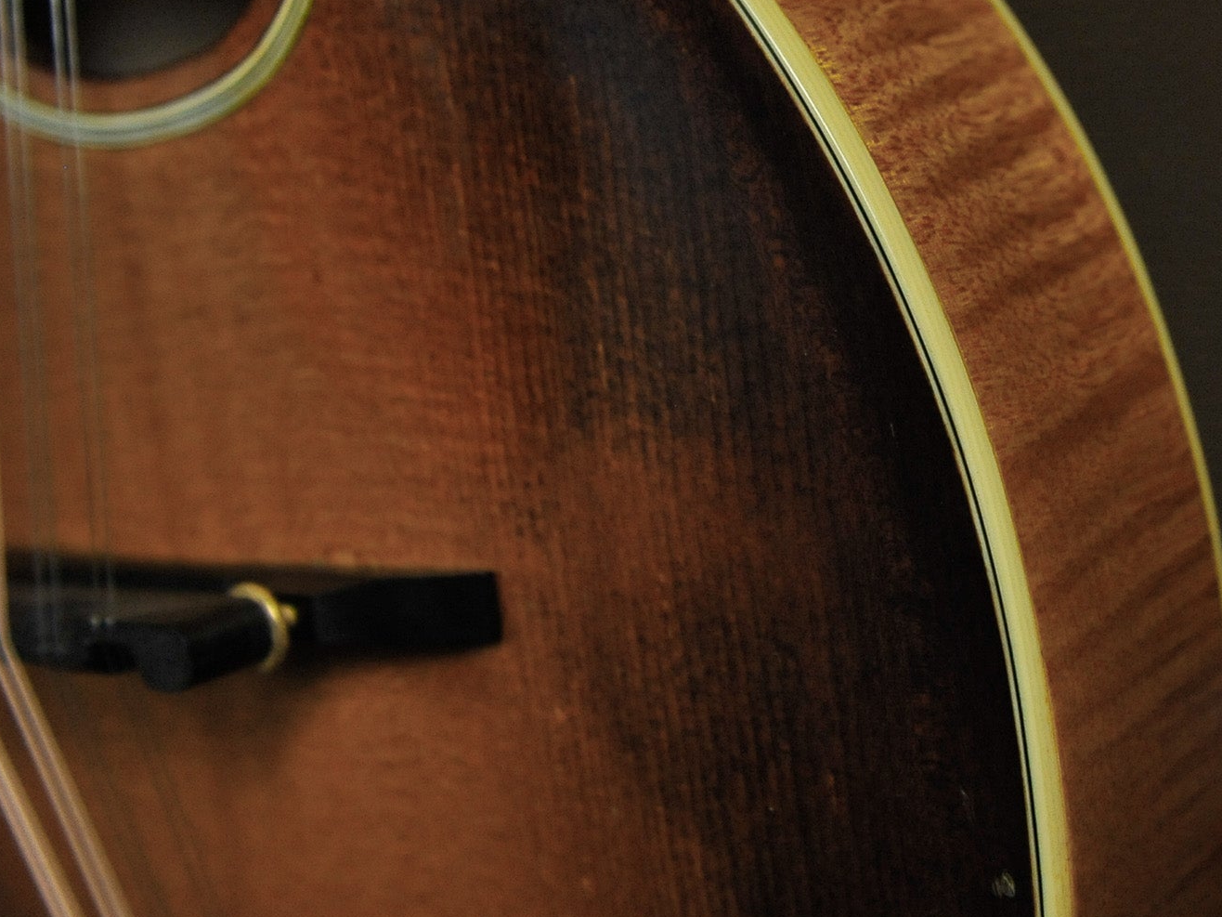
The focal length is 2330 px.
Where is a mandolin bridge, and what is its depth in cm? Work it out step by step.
Pixel: (236, 616)
Endpoints: (8, 616), (500, 616)
Size in the image = 500 − 8 = 492 px
Real size ≈ 6.6 cm
Depth = focal length × real size / size in the image = 2330 × 6.6 / 492 = 31.3 cm
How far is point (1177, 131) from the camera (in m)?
0.43
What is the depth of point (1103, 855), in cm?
29.3
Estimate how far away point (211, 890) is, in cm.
33.0
